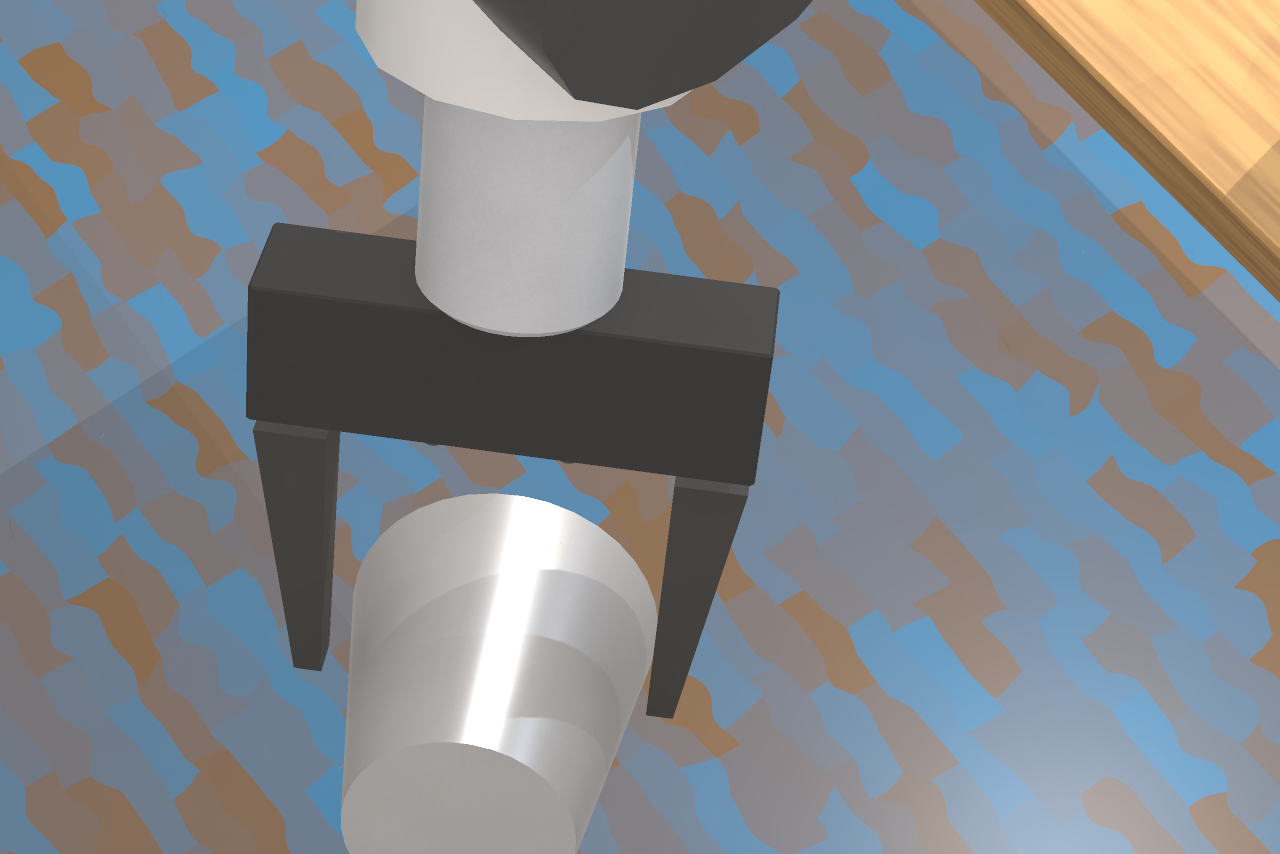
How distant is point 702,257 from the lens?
204.6cm

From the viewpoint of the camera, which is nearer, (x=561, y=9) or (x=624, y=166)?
(x=561, y=9)

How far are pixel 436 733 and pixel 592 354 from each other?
4.35 inches

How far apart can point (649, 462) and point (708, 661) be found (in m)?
1.22

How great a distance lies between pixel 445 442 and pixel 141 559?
132.4 cm

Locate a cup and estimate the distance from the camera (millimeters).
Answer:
(489, 678), 719 millimeters

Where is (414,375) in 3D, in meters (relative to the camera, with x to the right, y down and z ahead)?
(-0.055, -0.013, 0.676)

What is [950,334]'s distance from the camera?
2.00m

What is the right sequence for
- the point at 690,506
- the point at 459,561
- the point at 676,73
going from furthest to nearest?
the point at 459,561 → the point at 690,506 → the point at 676,73

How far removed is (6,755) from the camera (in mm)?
1909

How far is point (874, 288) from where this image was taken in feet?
6.63

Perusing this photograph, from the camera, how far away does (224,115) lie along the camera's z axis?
2.15 meters

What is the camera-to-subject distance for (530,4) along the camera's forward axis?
0.56 meters

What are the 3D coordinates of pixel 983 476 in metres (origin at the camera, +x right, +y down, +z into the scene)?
(0.241, 0.035, 1.940)

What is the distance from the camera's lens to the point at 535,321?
2.145 ft

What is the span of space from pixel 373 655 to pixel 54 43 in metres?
1.55

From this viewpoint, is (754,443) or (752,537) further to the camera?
(752,537)

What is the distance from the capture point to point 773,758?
185.6 centimetres
